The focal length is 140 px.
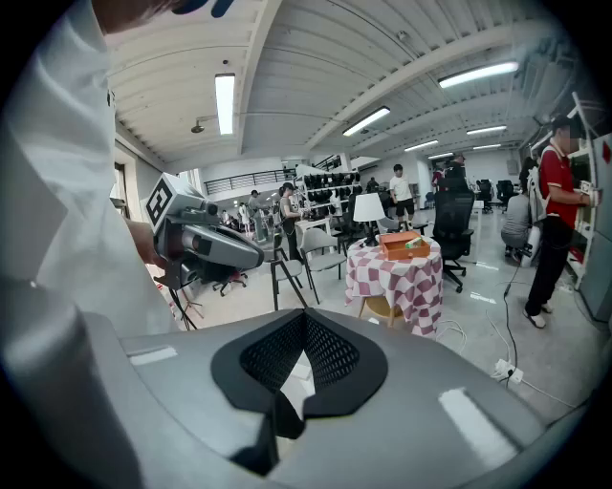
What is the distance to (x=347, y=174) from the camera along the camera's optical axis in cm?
398.1

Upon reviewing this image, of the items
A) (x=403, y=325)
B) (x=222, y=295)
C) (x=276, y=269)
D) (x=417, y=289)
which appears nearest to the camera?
(x=417, y=289)

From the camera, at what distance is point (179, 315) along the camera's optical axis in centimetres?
153.5

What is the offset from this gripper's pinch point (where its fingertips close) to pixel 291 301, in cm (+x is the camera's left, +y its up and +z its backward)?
(17.9, -68.3, -156.6)

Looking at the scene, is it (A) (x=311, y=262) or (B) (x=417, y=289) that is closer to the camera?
(B) (x=417, y=289)

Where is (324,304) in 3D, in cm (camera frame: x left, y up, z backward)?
(-20.2, -70.9, -153.1)

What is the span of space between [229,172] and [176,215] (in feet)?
17.031

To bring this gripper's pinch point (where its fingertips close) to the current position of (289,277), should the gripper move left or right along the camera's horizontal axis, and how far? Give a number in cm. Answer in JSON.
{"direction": "left", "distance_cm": 16.4}

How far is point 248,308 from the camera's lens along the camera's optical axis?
1685mm

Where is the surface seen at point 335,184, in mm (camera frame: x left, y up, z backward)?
(-793, 1557, -3818)

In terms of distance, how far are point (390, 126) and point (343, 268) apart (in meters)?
3.964

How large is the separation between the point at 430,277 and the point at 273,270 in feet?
4.061

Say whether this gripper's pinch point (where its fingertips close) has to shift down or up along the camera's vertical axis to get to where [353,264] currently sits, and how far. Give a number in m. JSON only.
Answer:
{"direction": "down", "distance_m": 0.097}

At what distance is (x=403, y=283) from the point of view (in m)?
0.646

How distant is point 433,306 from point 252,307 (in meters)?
1.837

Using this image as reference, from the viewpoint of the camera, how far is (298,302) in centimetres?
163.6

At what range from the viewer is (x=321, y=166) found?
4.722 m

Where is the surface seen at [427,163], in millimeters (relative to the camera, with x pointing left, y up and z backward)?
(-4456, 2836, -4004)

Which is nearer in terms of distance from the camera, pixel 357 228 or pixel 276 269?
pixel 276 269

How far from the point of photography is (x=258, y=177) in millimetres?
4361

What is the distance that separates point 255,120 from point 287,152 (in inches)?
57.25

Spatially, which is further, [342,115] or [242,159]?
[242,159]

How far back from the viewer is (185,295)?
158.6 centimetres

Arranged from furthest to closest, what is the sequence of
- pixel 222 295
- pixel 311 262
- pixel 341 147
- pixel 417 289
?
pixel 341 147 → pixel 222 295 → pixel 311 262 → pixel 417 289

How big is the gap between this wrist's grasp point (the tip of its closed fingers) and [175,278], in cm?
20.3

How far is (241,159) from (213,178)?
5.699 feet

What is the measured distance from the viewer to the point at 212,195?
4205 mm
